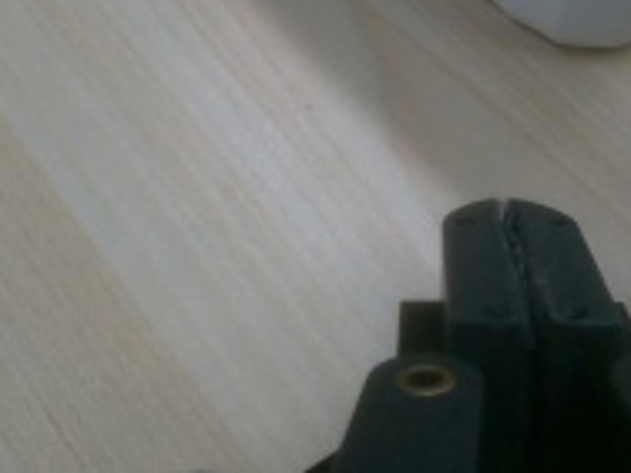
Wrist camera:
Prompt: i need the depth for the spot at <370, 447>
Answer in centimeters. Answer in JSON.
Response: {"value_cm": 6.2}

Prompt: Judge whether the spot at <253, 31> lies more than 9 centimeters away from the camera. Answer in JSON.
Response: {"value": true}

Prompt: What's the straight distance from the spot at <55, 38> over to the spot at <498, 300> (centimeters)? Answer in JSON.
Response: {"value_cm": 11.4}

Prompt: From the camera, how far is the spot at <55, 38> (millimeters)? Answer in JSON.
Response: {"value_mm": 155}

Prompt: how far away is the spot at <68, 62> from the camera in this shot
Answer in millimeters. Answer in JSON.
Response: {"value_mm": 152}

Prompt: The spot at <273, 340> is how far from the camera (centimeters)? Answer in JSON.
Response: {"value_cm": 12.6}

